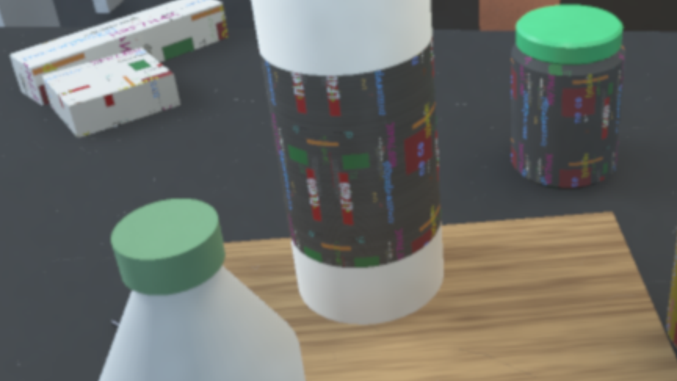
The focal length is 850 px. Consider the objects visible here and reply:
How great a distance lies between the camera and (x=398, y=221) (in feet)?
1.489

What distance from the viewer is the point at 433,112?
448 millimetres

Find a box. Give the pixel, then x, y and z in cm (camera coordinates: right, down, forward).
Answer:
(123, 36), at (-19.1, -13.8, 79.4)

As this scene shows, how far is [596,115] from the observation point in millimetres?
541

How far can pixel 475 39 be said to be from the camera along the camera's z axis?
2.651ft

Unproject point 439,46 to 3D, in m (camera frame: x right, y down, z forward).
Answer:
(0.096, -0.137, 0.803)

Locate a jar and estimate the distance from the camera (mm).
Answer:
(566,96), 534 mm

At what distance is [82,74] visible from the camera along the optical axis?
0.746m

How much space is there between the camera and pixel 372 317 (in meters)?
0.484

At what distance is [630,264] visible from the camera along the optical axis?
1.648 ft

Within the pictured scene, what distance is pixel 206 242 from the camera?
9.90 inches
